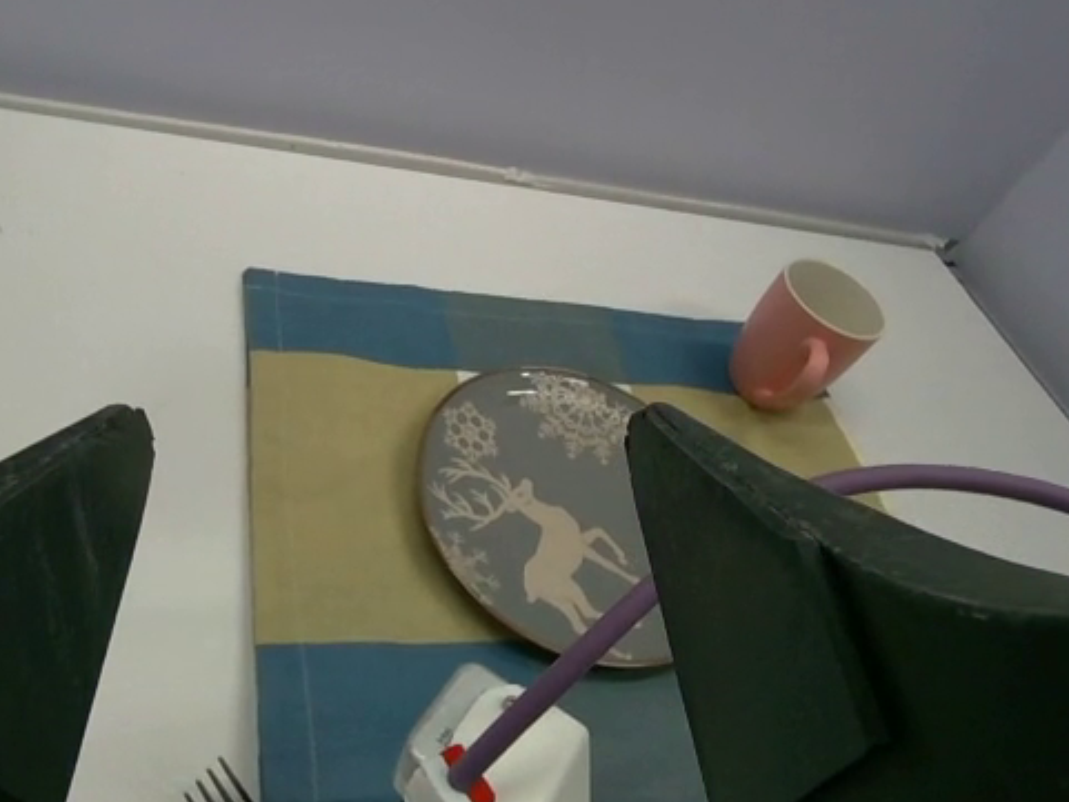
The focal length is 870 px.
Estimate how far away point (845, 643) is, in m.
0.08
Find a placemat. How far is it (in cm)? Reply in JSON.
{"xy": [365, 623], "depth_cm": 44.9}
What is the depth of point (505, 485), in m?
0.54
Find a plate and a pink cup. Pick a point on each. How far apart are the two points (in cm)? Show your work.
Plate: at (530, 500), depth: about 53.3 cm
Pink cup: at (810, 327), depth: about 59.8 cm
Difference in the image plane: about 22.8 cm
Depth difference = 59.8 - 53.3 = 6.5 cm
Total distance = sqrt(difference in the image plane^2 + depth difference^2) = sqrt(22.8^2 + 6.5^2) = 23.7 cm
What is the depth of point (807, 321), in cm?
59.8
